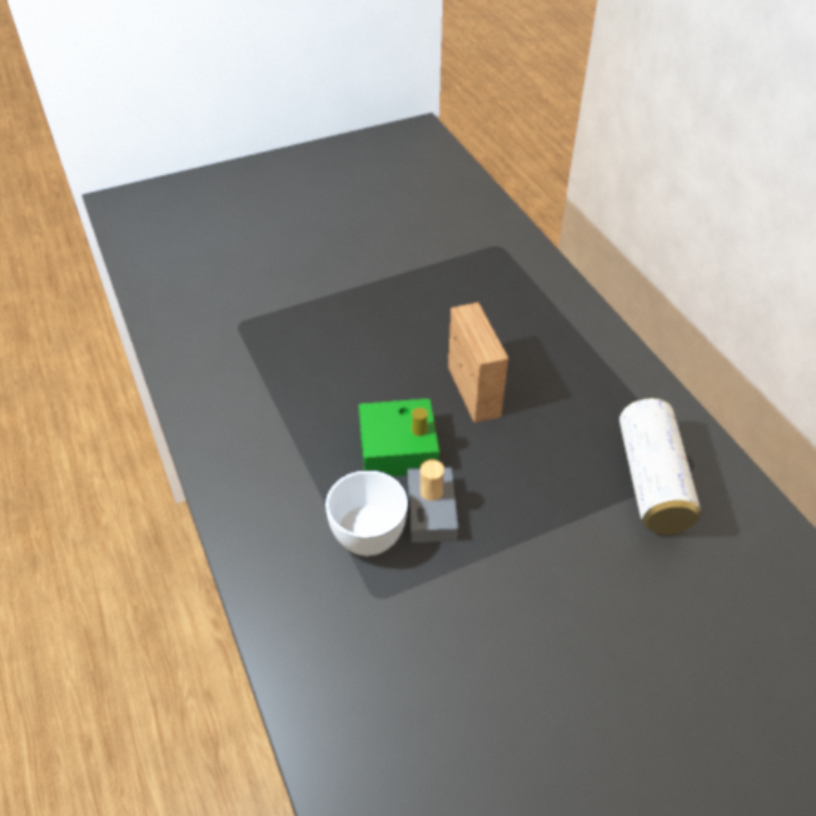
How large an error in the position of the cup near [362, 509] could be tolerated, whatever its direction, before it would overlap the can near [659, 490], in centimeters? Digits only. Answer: 22.0
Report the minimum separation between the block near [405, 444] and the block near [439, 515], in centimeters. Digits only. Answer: 0.8
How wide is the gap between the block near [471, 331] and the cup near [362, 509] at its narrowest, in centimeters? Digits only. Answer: 14.3
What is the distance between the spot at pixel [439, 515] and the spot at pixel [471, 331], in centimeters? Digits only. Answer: 19.7
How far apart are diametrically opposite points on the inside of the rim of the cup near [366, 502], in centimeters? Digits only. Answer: 7.0
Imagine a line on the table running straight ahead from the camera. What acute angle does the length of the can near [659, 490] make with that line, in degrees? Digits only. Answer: 0
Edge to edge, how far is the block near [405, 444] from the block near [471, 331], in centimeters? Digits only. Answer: 4.5
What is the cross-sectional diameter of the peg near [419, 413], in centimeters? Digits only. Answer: 1.5
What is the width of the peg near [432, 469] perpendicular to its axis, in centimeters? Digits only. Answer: 2.1
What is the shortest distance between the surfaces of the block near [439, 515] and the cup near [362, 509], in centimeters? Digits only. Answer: 0.8
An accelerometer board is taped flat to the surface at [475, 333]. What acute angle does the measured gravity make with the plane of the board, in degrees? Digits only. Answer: 89
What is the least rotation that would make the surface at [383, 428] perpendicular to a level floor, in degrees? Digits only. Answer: 90
